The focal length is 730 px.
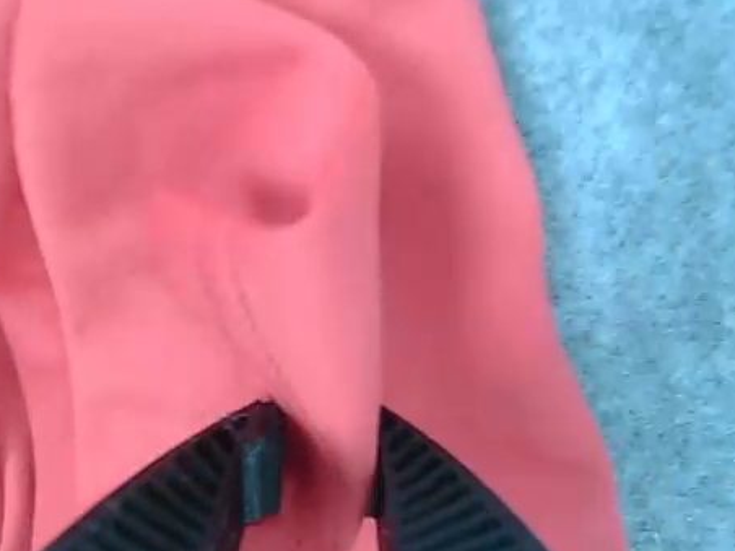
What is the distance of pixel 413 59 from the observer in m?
0.129

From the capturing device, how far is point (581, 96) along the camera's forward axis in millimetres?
146

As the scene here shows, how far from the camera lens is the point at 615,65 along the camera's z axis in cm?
14.5

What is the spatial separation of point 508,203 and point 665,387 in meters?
0.066

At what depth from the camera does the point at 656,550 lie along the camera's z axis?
183 mm

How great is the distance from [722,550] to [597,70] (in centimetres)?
12.3

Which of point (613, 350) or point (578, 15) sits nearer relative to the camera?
point (578, 15)

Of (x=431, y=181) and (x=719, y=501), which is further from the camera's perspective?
(x=719, y=501)

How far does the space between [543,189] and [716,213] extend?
0.121 feet

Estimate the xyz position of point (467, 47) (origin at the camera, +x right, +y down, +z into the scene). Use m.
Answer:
(0.017, -0.039, 0.129)

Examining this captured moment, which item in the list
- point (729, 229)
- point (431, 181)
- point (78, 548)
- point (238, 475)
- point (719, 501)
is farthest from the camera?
point (719, 501)

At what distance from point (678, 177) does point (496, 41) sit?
47mm

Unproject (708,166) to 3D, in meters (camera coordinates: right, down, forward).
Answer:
(0.069, -0.022, 0.153)

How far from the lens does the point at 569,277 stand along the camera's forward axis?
158mm

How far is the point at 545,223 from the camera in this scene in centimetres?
15.4

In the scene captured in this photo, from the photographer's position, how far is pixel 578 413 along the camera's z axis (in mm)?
153

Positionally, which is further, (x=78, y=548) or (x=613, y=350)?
(x=613, y=350)

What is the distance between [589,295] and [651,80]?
44 millimetres

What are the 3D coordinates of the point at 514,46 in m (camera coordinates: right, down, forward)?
(0.028, -0.043, 0.142)

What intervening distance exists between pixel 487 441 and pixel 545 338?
2.6cm

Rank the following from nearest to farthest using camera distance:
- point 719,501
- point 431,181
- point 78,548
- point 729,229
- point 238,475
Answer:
1. point 78,548
2. point 238,475
3. point 431,181
4. point 729,229
5. point 719,501

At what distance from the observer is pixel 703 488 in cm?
17.8

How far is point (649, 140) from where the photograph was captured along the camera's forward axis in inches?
5.90
